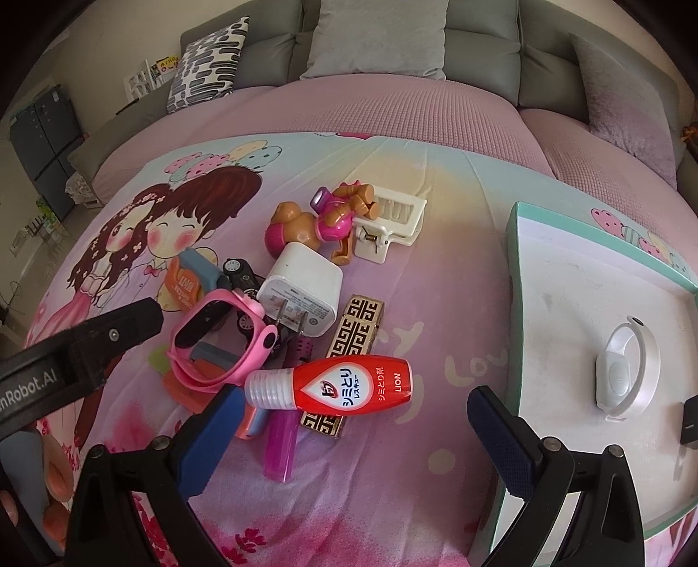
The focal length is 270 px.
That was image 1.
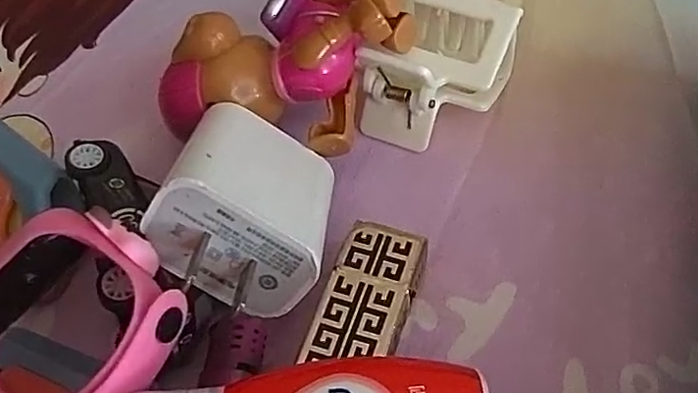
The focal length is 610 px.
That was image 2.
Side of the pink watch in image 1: left.
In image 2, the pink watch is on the left.
